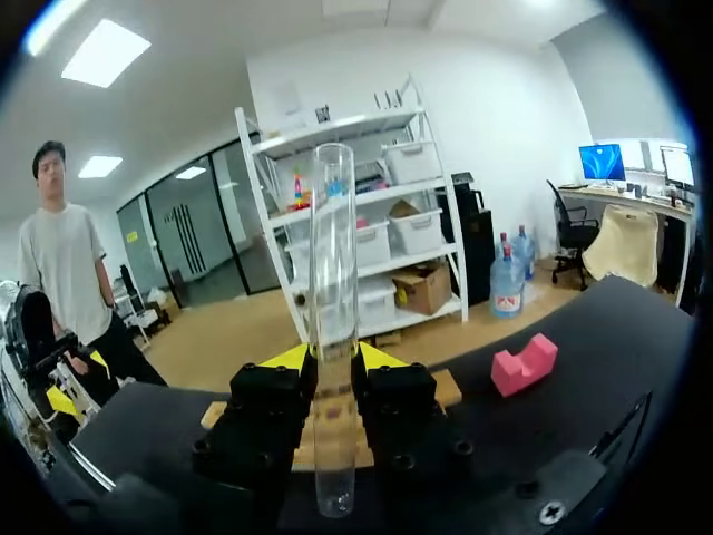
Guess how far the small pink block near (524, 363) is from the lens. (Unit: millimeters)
201 mm

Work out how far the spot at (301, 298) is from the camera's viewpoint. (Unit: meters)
1.443 m

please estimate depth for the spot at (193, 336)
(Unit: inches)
93.5 in

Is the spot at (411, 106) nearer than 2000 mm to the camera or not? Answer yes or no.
yes

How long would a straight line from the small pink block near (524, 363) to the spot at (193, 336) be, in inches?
121.7 in

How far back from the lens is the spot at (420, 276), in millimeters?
1411 mm

